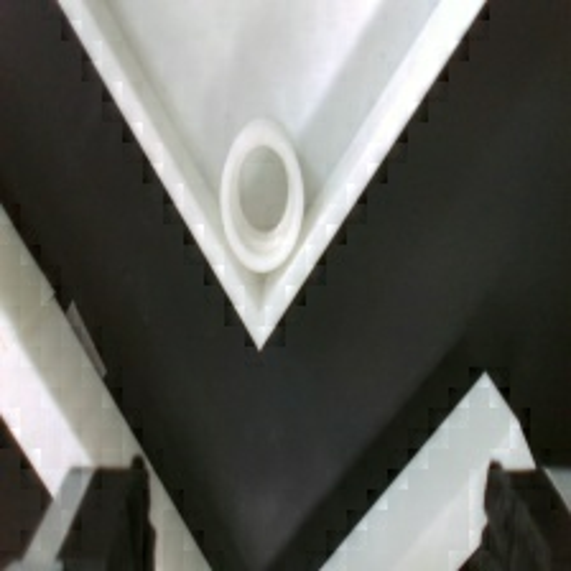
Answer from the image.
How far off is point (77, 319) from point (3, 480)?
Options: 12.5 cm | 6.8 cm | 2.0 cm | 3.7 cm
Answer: 6.8 cm
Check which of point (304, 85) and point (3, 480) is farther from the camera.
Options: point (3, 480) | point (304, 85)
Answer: point (3, 480)
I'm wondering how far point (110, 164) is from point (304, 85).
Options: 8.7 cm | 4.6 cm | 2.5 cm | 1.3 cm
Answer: 8.7 cm
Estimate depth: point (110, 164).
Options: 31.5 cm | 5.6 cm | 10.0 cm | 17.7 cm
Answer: 17.7 cm
